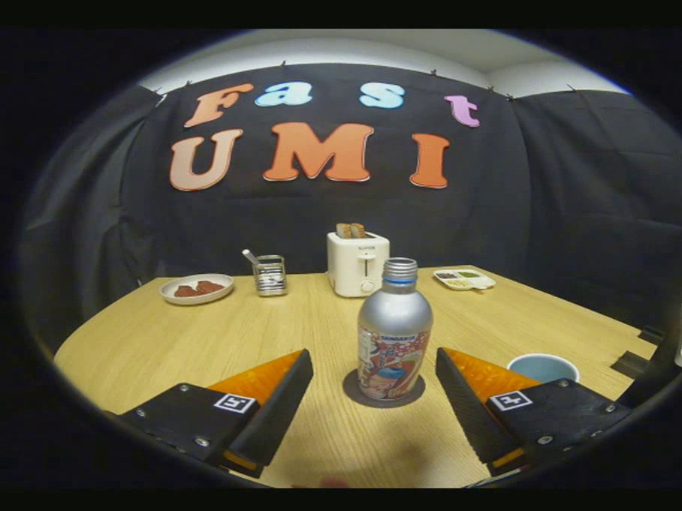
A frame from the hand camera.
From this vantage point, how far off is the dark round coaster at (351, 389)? around 23.4 centimetres
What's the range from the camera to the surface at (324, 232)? around 72.8 centimetres
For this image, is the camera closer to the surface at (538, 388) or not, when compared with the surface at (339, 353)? yes
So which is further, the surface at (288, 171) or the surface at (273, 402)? the surface at (288, 171)
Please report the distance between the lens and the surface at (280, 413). around 8.2 centimetres
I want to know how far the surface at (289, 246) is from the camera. around 72.8 centimetres
